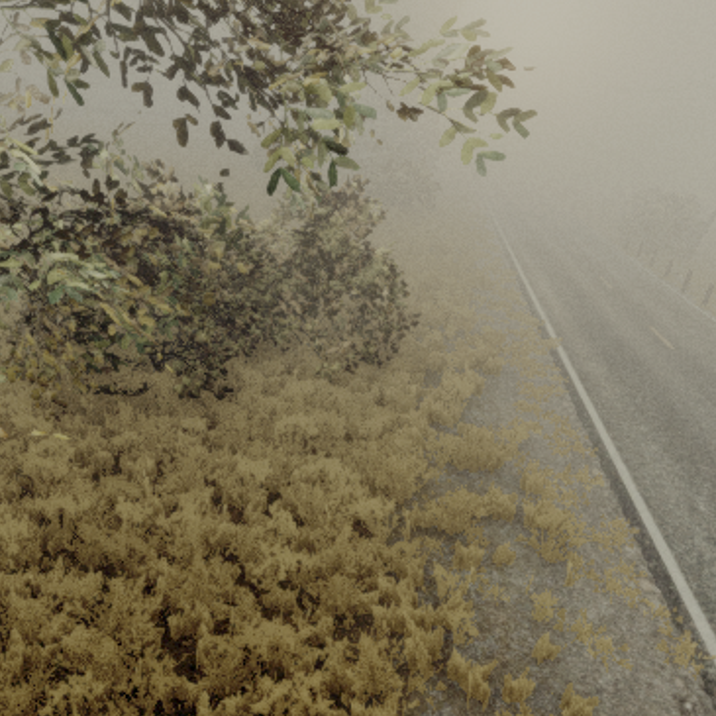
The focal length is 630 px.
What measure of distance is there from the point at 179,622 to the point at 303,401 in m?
5.38

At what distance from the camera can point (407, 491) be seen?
9.14 meters

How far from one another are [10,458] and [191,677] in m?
4.33

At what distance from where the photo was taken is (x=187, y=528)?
7152 mm

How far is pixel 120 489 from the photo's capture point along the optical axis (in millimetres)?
8394

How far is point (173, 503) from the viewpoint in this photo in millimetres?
8023

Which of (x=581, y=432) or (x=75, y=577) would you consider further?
(x=581, y=432)

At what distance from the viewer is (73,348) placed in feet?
23.9

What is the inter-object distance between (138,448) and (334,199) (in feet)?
19.8

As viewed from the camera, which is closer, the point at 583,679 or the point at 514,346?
the point at 583,679

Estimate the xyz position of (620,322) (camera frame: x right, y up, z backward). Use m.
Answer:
(8.48, 1.06, -20.24)

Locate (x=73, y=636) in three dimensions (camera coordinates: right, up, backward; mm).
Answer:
(-2637, -2601, -5693)

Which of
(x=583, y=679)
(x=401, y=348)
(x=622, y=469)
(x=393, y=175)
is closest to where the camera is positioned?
(x=583, y=679)

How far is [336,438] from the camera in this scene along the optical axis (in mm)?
10450

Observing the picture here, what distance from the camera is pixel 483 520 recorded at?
8.88m

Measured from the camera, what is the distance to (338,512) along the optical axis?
797 cm

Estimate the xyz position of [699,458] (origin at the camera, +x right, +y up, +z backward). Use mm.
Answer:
(6410, -1914, -11583)

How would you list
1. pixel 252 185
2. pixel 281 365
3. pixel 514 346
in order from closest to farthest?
pixel 281 365 < pixel 514 346 < pixel 252 185

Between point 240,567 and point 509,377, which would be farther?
point 509,377

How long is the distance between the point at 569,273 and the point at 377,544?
21690mm

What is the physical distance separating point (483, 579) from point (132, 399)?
6214 mm
